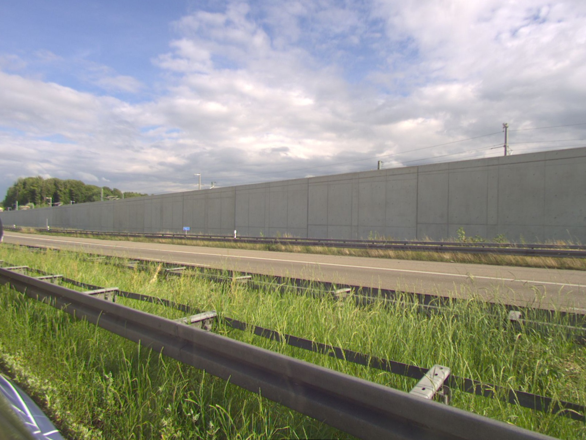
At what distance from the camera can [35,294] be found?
516 cm

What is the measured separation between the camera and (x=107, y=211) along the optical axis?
198 feet

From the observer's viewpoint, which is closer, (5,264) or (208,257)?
(5,264)

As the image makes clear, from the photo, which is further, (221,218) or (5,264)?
(221,218)

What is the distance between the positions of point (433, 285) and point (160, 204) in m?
44.5

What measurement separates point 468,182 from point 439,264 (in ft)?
30.3

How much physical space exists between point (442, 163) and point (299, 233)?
13.5 metres

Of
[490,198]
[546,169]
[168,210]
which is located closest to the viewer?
[546,169]

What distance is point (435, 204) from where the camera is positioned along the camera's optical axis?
24150 mm

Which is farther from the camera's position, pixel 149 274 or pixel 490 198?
pixel 490 198

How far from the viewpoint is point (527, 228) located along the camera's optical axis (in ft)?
67.2

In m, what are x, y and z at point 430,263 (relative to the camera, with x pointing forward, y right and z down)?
(16.86, 6.45, 1.98)

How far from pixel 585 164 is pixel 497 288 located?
47.7 feet

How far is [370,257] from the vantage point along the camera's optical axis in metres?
20.1

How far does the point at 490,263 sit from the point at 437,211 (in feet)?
27.8

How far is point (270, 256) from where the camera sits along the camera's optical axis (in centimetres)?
2092

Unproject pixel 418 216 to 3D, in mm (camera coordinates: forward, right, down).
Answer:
(24959, 8691, -251)

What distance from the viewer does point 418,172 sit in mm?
24994

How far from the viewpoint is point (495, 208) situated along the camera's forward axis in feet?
71.1

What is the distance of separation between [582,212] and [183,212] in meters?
39.0

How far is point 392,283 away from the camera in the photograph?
10279 millimetres

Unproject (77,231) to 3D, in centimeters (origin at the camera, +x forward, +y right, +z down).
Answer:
(5842, -3340, 177)

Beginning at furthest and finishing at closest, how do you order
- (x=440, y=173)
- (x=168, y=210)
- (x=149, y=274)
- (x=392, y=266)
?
(x=168, y=210), (x=440, y=173), (x=392, y=266), (x=149, y=274)
